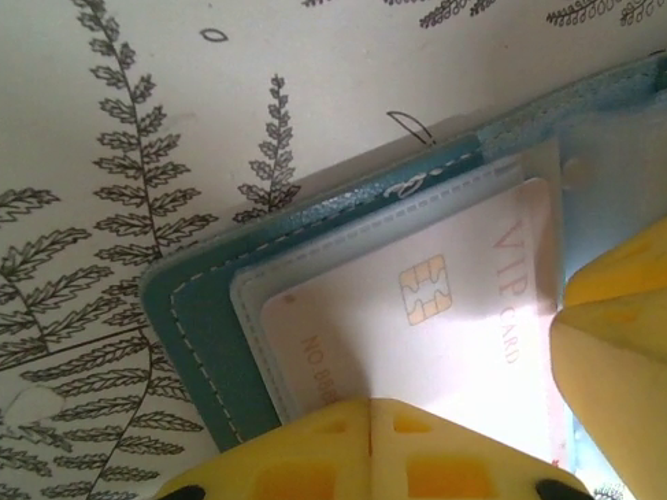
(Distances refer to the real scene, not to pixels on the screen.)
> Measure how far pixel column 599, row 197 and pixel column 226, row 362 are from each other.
7.1 centimeters
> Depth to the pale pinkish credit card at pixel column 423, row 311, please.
9.0 centimeters
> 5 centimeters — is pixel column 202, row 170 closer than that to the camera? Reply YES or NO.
NO
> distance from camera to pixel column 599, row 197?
9.4 centimeters
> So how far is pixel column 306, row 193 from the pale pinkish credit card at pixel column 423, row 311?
2.8 centimeters
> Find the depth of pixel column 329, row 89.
7.8 centimeters
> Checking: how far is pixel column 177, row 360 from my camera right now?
8.2 centimeters
